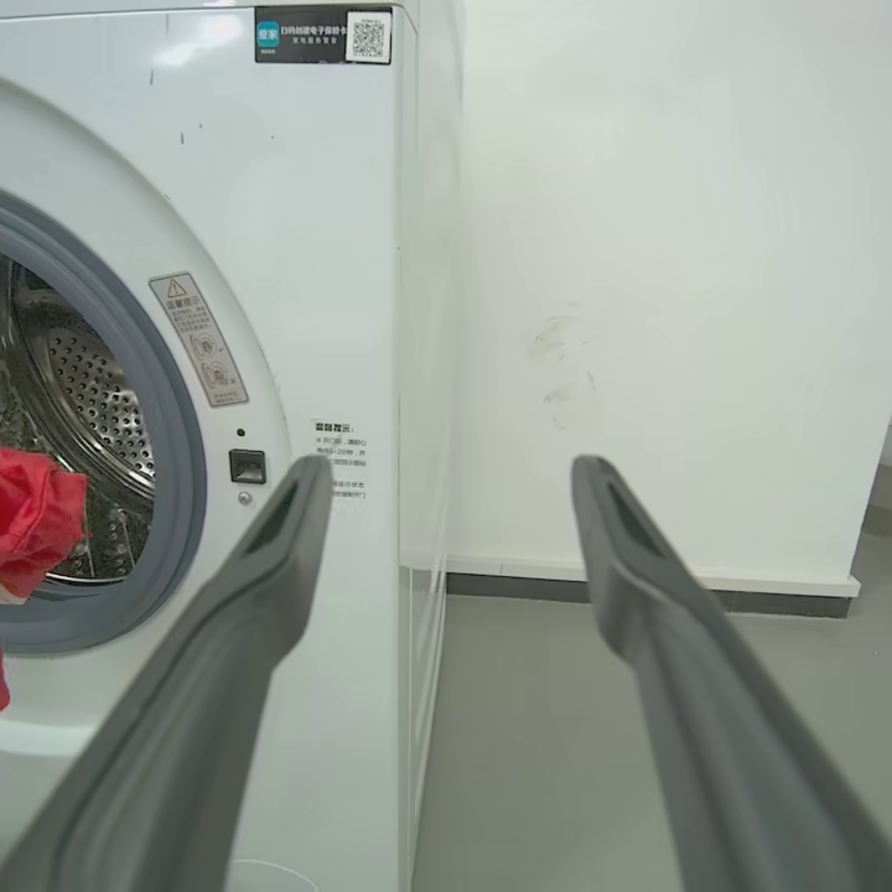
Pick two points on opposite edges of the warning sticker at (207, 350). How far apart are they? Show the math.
Physical span ≈ 8.3 cm
Opposite edges: (169, 276), (234, 404)
Apparent span = √((234 − 169)² + (404 − 276)²) = 144 px
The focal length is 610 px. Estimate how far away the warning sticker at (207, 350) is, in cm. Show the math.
Depth = focal length × physical span ÷ apparent span = 610 × 8.3 ÷ 144 = 35.2 cm
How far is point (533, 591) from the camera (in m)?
1.082
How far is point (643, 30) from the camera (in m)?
0.810
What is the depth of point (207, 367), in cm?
37.1
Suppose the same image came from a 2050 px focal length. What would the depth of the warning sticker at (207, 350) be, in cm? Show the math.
Depth = focal length × physical span ÷ apparent span = 2050 × 8.3 ÷ 144 = 118.2 cm
